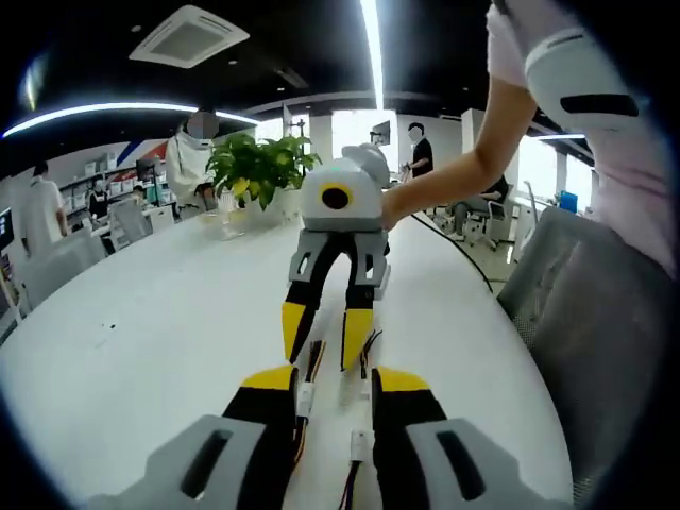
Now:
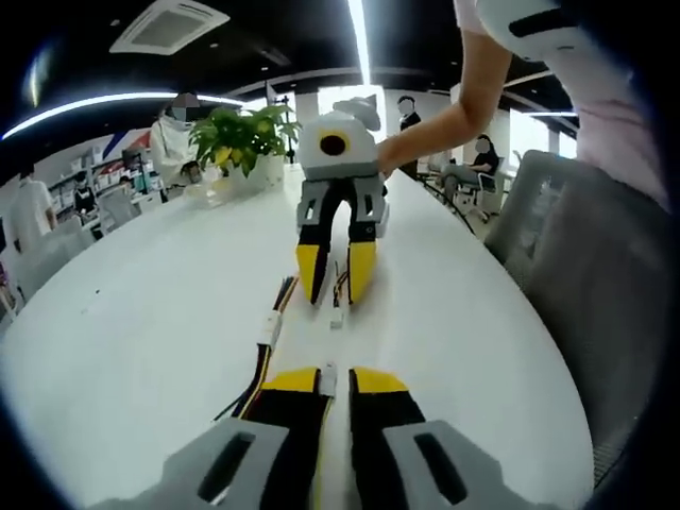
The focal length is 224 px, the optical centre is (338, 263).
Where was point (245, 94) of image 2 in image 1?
[261, 113]
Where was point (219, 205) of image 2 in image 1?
[234, 237]
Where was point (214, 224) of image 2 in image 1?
[231, 260]
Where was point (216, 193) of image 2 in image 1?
[231, 223]
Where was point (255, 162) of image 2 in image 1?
[273, 195]
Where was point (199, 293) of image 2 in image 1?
[224, 344]
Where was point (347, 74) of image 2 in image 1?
[362, 98]
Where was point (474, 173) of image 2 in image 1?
[484, 201]
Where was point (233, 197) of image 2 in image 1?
[248, 228]
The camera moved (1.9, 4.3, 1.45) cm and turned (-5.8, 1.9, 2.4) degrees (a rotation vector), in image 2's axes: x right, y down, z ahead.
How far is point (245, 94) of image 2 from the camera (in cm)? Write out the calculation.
Same point in image 1: (261, 113)
Lens distortion: too large to triangulate
Estimated depth ≈ 411.8 cm
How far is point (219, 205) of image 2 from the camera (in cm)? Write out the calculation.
Same point in image 1: (234, 237)
Lens distortion: too large to triangulate
Estimated depth ≈ 60.4 cm
